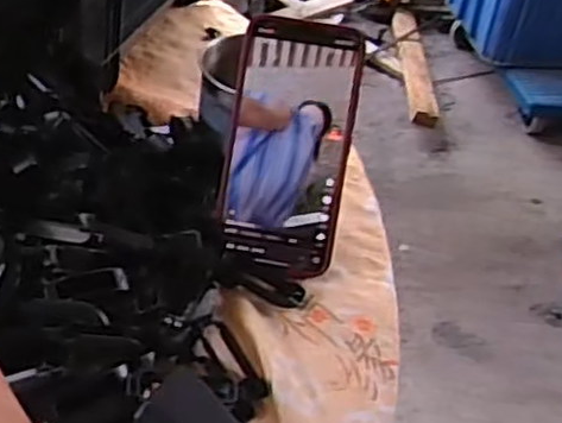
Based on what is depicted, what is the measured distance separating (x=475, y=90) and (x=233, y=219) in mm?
1999

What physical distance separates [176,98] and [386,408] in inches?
12.54

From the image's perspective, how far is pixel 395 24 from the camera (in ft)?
9.02

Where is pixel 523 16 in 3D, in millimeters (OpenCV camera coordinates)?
(611, -498, 2076)

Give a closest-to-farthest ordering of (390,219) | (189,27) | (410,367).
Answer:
(189,27)
(410,367)
(390,219)

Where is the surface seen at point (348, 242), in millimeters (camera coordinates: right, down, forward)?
(46, 21, 557)

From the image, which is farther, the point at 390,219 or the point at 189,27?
the point at 390,219

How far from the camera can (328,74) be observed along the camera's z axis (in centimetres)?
51.5

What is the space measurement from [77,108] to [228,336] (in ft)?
0.60

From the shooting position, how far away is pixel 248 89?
51.3 cm

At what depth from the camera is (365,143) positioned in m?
2.15

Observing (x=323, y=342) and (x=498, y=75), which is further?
(x=498, y=75)

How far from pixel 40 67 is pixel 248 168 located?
6.42 inches

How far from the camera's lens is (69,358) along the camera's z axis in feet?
1.36

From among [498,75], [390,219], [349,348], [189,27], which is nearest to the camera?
[349,348]

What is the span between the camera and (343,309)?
1.669 ft

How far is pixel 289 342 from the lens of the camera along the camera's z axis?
487 millimetres

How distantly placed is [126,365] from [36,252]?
0.08m

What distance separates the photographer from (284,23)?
509mm

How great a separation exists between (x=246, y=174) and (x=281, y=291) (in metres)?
0.08

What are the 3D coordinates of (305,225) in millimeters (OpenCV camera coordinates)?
(15, 9, 521)

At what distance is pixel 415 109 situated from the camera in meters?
2.21

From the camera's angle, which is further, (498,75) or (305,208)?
(498,75)
